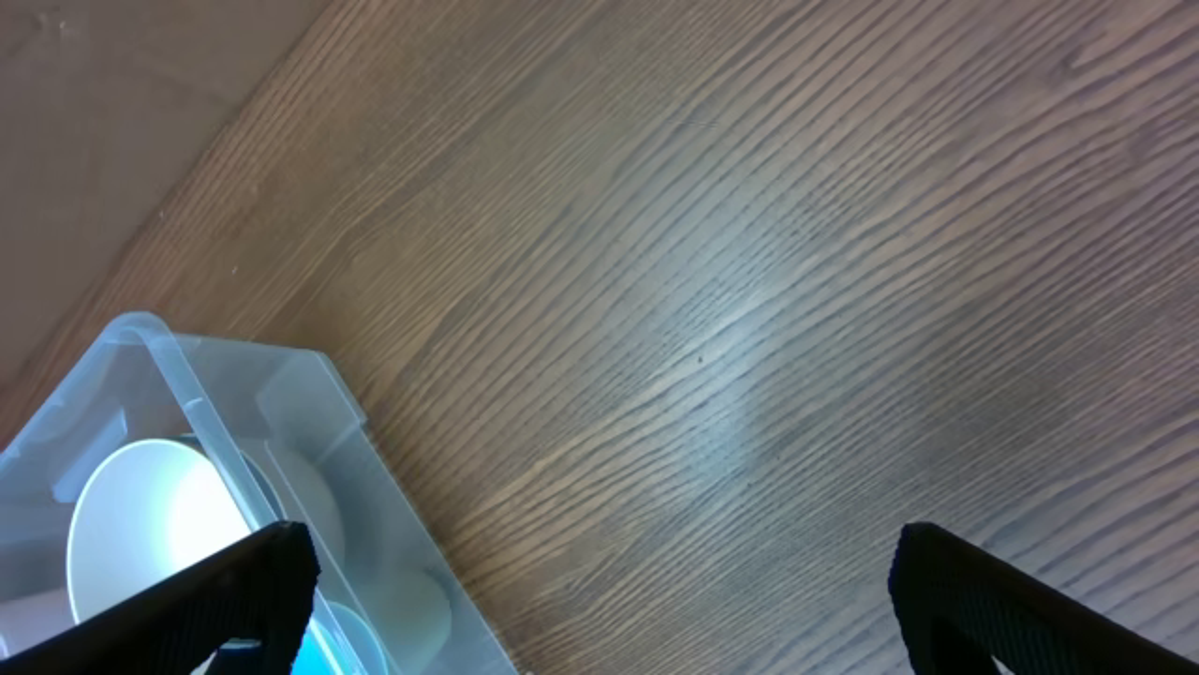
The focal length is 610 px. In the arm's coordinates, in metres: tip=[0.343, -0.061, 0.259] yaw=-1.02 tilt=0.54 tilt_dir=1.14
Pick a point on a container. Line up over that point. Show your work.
Container: at (248, 396)
Spot straight below the gripper: (744, 403)
Gap right in the picture ≈ -0.285 m
Gap up in the picture ≈ 0.002 m
Picture right, in the arm's axes = (cos(yaw), sin(yaw)) = (cos(-1.02), sin(-1.02)) = (0.523, -0.852)
Picture up, in the arm's axes = (-sin(yaw), cos(yaw)) = (0.852, 0.523)
Move = gap right × picture right + gap up × picture up = -0.285 × (0.523, -0.852) + 0.002 × (0.852, 0.523) = (-0.147, 0.244) m
New position = tip + move = (0.343, -0.061) + (-0.147, 0.244) = (0.196, 0.183) m
Length of the move = √((-0.147)² + 0.244²) = 0.285 m
Already lined up (within 0.02 m)? 0.285 ≥ 0.02, so no
